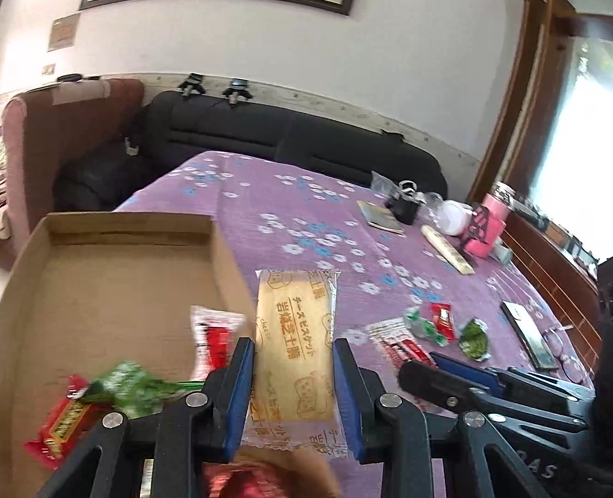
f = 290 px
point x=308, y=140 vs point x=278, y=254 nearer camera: point x=278, y=254
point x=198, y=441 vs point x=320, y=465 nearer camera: point x=198, y=441
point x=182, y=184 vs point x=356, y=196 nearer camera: point x=182, y=184
